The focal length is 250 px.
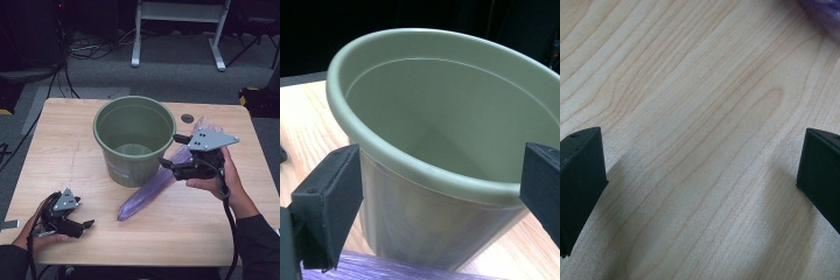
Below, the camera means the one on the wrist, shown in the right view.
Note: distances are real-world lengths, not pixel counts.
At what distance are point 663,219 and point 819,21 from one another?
138 mm

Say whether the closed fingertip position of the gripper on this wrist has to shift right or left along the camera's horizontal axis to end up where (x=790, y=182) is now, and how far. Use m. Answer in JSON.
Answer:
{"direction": "right", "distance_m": 0.035}

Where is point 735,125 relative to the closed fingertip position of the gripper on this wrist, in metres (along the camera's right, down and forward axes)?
(0.015, -0.014, 0.001)

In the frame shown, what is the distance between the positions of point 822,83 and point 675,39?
0.257 feet

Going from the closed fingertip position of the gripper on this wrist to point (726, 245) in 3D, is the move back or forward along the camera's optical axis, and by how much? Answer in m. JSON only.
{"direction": "back", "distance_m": 0.022}

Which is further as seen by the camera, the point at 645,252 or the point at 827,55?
the point at 827,55

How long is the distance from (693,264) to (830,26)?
13.8 cm

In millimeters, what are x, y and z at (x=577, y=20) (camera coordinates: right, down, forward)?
(-70, -68, 139)

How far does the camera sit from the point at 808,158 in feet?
0.29

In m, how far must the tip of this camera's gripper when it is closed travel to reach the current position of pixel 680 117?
0.02

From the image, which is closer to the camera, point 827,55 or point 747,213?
point 747,213

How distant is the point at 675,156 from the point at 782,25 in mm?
99

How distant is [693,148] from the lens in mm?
108

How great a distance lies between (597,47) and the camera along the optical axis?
0.13 m

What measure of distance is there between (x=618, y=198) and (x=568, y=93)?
58 mm

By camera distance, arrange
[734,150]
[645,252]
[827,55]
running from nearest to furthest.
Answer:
[645,252] < [734,150] < [827,55]

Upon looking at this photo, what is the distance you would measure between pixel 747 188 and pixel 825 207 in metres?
0.03

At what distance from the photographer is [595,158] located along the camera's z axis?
0.265 feet

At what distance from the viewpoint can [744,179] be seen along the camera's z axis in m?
0.10

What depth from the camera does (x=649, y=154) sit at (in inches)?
4.17

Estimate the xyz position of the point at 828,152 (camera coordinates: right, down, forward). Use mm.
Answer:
(38, 4, 77)

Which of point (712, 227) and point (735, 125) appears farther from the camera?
point (735, 125)

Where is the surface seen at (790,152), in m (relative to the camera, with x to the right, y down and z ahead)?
(0.038, 0.005, 0.111)

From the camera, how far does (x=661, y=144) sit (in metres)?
0.11

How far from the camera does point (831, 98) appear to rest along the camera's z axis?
4.91 inches

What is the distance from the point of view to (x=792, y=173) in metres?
0.11

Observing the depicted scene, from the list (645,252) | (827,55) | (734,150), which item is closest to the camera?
(645,252)
